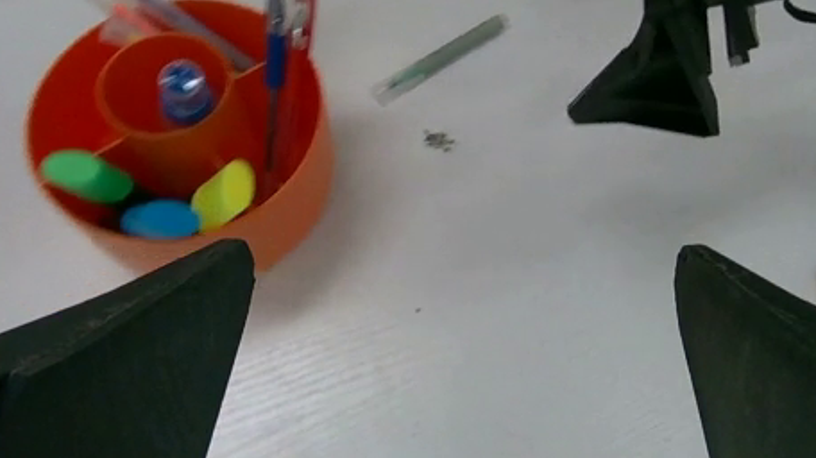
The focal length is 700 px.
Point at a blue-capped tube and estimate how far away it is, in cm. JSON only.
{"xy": [181, 86], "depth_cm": 31.1}
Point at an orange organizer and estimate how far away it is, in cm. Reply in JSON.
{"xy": [179, 204], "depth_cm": 31.5}
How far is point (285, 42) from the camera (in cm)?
37.2
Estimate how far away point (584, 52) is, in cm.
52.2
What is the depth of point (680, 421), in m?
0.404
